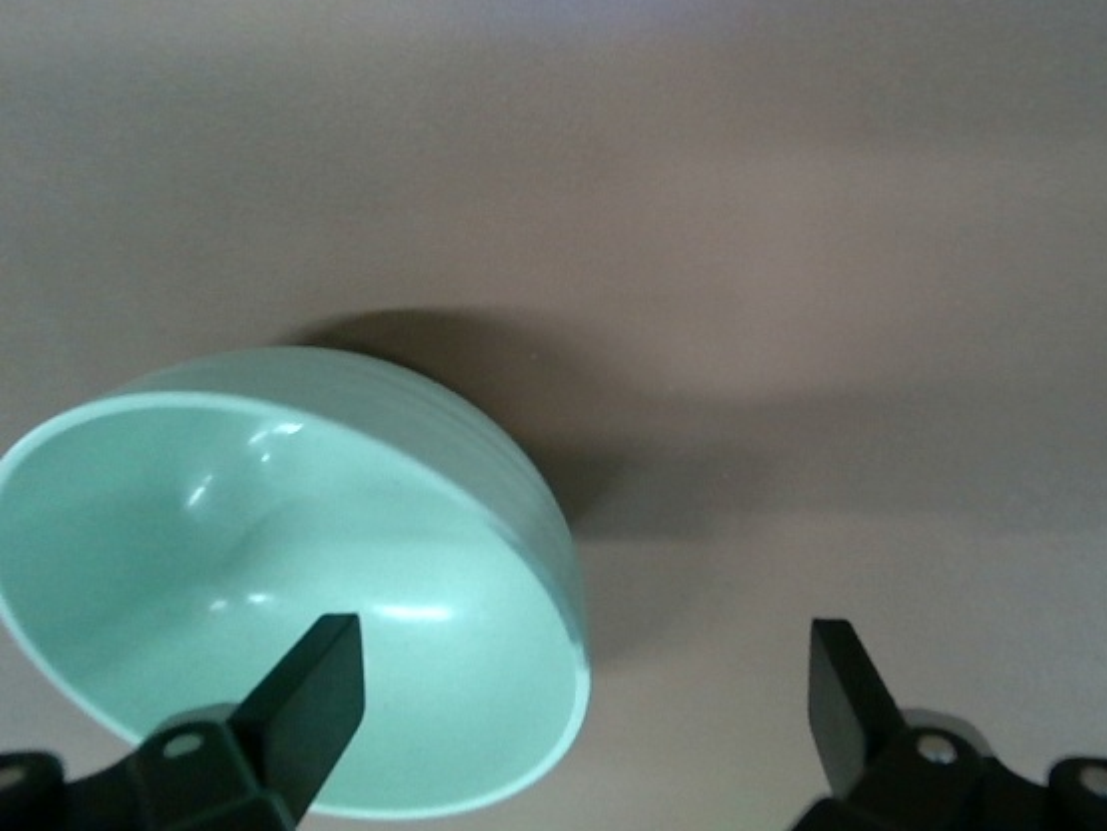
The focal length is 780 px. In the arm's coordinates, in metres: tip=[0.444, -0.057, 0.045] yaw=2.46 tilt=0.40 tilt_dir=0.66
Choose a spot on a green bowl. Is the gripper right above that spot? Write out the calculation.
Green bowl: at (242, 496)
Going straight down, the gripper lands at: (593, 635)
Error right in the image ≈ -0.107 m
Error up in the image ≈ -0.008 m, ignoring height (the point only appears above the landing spot because of the viewpoint)
Image right, in the arm's axes = (cos(yaw), sin(yaw)) = (cos(2.46), sin(2.46)) = (-0.777, 0.630)
Image up, in the arm's axes = (-sin(yaw), cos(yaw)) = (-0.630, -0.777)
Move = error right * image right + error up * image up = -0.107 * (-0.777, 0.630) + (-0.008) * (-0.630, -0.777) = (0.088, -0.061) m
Goal = tip + move = (0.444, -0.057) + (0.088, -0.061) = (0.532, -0.118) m
Distance to move = sqrt(0.088^2 + (-0.061)^2) = 0.107 m
Lined up (within 0.02 m)? 0.107 >= 0.02, so no
